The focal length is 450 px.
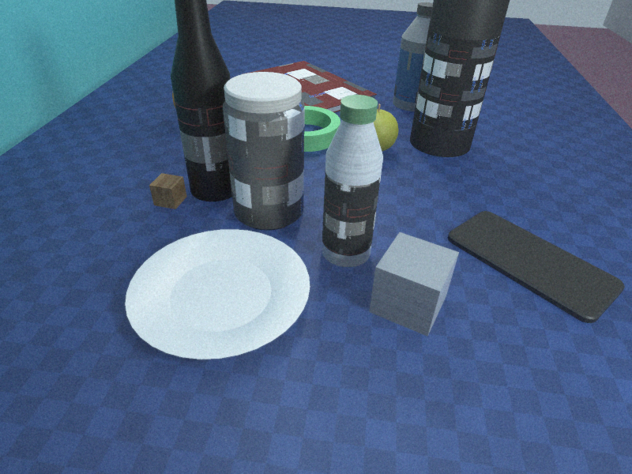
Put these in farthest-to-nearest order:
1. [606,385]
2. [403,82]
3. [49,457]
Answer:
[403,82]
[606,385]
[49,457]

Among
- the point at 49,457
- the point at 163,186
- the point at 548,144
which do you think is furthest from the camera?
the point at 548,144

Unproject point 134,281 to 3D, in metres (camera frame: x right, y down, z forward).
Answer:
(-0.162, 0.040, 0.403)

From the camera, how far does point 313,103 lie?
0.738 metres

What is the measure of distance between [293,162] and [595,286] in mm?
309

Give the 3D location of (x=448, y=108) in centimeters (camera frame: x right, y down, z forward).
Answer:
(17.2, -16.7, 58.6)

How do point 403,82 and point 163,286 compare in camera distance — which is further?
point 403,82

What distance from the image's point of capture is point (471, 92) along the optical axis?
57.3cm

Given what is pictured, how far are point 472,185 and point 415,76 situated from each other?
23.9cm

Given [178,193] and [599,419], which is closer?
[599,419]

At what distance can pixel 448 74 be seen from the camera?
56.2 cm

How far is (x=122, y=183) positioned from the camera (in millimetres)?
554

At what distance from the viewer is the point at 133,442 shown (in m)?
0.304

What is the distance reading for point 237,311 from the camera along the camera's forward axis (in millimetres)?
392

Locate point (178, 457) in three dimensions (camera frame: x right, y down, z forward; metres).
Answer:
(-0.090, 0.145, 0.297)

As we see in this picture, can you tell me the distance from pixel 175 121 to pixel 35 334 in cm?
41.5

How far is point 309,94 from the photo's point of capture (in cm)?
76.7

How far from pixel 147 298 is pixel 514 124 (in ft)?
2.014

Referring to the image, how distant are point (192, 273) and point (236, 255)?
4.6 cm

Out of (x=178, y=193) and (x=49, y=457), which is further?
(x=178, y=193)

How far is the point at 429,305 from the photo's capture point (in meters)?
0.361

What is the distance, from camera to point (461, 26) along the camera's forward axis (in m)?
0.525

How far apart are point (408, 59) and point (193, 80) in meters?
0.394
